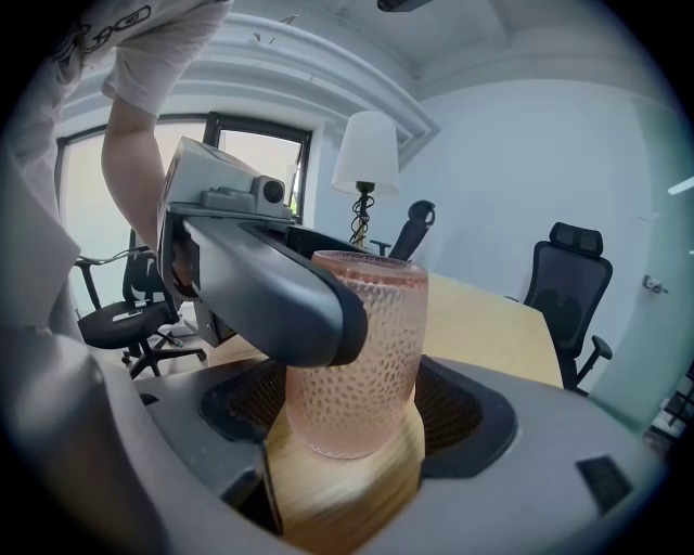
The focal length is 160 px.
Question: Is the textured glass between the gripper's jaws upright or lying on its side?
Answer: Upright

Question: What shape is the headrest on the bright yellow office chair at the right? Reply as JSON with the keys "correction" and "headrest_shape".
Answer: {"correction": "The office chair at the right is black, not bright yellow.", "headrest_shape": "roughly rectangular with rounded corners"}

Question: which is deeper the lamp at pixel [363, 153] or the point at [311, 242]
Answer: The lamp at pixel [363, 153]

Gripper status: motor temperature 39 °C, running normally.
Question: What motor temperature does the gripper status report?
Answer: The reported motor temperature is 39 °C.

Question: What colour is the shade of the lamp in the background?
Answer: The lampshade is white.

